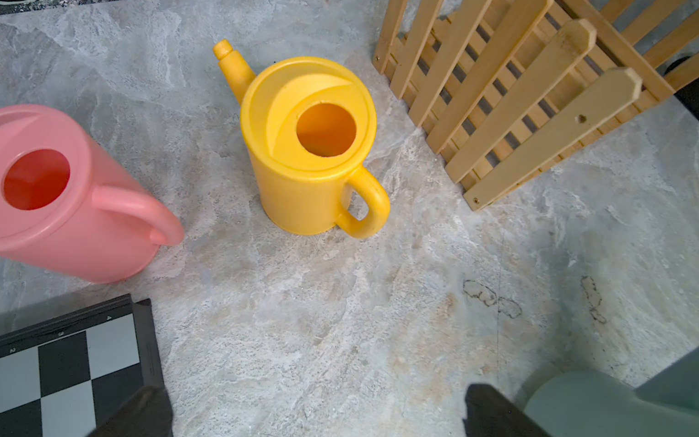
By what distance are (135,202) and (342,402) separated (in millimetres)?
221

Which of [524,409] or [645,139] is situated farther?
[645,139]

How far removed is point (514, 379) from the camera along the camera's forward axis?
0.293m

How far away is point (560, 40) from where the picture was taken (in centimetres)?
20.2

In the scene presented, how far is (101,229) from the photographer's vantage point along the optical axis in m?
0.195

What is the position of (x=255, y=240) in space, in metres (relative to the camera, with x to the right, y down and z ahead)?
(-0.093, 0.020, 0.294)

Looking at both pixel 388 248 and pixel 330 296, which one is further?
pixel 388 248

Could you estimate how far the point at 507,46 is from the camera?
23.2 cm

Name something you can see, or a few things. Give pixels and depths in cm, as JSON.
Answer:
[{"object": "pink plastic watering can", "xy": [40, 193], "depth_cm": 19.0}, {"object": "grey marbled desk", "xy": [311, 350], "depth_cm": 27.2}]

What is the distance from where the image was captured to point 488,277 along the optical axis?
32.0 centimetres

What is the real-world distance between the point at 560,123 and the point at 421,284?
0.531 feet

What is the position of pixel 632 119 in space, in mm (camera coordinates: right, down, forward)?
(333, -110, 409)

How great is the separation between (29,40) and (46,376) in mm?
362

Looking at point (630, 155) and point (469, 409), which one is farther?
point (630, 155)

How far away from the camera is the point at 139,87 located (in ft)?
1.070

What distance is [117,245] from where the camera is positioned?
0.218 m

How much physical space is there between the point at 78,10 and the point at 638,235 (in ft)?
2.245

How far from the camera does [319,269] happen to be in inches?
11.63
